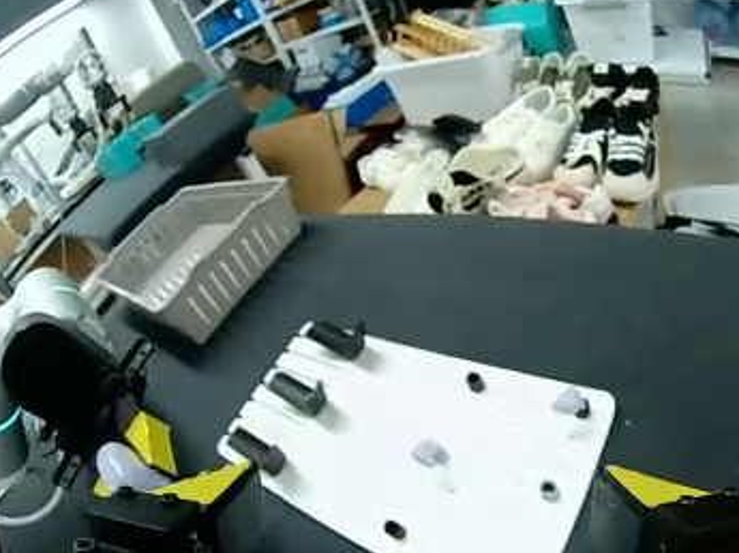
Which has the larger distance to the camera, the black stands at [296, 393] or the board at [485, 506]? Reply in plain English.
the black stands

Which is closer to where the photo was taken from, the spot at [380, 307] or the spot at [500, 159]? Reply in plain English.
the spot at [380, 307]

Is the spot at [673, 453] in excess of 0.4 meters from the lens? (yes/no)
no

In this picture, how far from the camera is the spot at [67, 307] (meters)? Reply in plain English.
Close to 0.348 meters.

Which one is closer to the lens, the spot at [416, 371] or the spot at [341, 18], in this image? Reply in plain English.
That would be the spot at [416, 371].

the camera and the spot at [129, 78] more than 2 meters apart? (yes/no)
yes

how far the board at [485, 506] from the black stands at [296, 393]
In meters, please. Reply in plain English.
My estimate is 0.175 meters.

